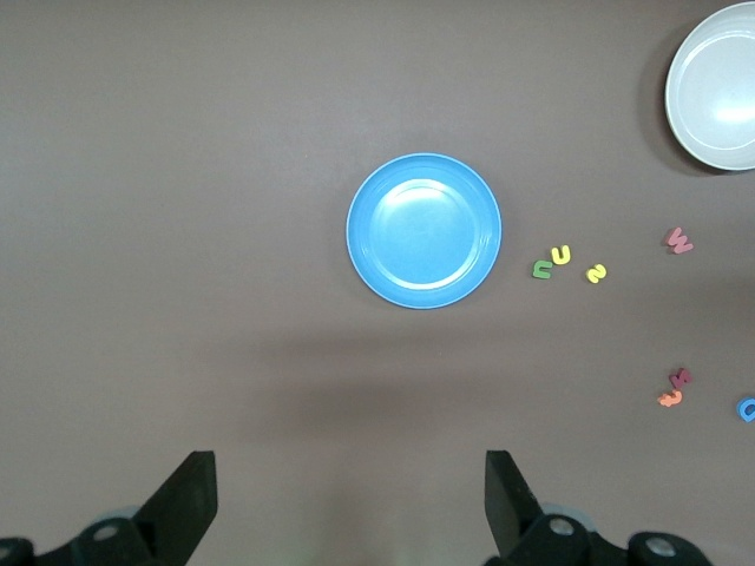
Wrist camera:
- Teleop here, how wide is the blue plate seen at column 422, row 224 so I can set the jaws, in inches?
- ~7.7 in
